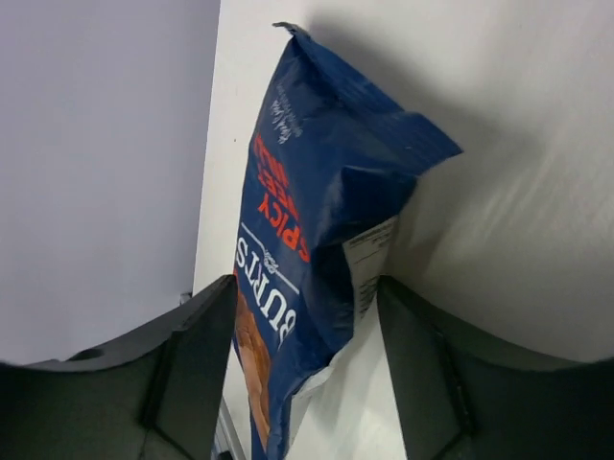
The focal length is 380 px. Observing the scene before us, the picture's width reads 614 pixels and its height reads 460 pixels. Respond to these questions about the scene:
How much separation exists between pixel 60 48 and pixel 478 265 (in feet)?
1.15

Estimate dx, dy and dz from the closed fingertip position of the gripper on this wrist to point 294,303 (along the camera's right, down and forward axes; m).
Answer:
(-0.006, 0.012, 0.023)

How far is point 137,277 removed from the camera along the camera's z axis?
449 mm

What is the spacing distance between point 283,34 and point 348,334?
16.9 centimetres

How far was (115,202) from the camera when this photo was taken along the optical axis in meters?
0.39

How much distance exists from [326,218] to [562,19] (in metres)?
0.08

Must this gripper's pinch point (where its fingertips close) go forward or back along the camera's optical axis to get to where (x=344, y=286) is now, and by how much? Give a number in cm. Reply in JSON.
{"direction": "back", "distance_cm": 1.9}

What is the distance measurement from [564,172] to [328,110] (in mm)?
72

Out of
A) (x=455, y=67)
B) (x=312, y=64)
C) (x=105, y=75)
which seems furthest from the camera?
(x=105, y=75)

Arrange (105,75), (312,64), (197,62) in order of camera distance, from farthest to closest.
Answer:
(197,62), (105,75), (312,64)

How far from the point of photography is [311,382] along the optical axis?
16.1 centimetres

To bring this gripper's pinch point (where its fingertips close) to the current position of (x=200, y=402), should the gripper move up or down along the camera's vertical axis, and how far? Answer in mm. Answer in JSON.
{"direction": "down", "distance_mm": 25}

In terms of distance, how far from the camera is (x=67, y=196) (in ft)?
1.19

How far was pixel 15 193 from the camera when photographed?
338 mm

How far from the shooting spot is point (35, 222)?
360 millimetres

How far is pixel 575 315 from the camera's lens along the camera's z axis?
93mm

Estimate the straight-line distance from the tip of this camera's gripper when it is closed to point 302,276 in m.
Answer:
0.01

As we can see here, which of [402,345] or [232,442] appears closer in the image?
[402,345]

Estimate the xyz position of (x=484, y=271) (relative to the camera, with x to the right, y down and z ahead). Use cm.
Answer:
(5.3, 1.1, 11.4)

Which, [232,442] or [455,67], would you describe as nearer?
[455,67]

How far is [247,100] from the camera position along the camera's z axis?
10.37 inches

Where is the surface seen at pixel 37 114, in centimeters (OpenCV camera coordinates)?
(-23.2, -10.2, 31.5)

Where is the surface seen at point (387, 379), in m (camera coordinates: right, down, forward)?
(0.032, 0.060, 0.155)

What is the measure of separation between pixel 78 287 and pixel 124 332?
0.317 ft

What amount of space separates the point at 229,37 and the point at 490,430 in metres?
0.30

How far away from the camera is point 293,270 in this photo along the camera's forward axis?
17.4 centimetres

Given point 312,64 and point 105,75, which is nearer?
point 312,64
